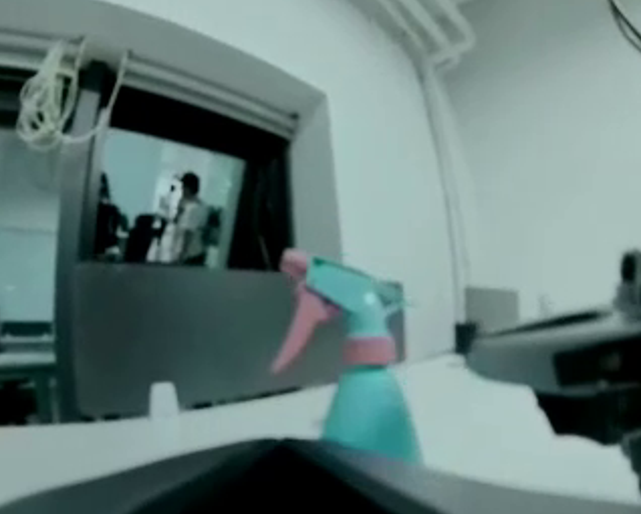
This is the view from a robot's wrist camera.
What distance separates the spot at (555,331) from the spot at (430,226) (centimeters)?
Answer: 155.1 centimeters
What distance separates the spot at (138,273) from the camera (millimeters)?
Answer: 420 millimeters
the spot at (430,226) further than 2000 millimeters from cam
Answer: nope
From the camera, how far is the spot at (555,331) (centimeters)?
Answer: 13.0 centimeters
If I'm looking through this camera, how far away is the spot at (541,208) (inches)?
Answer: 66.7 inches
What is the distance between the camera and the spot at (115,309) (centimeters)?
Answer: 38.9 centimeters
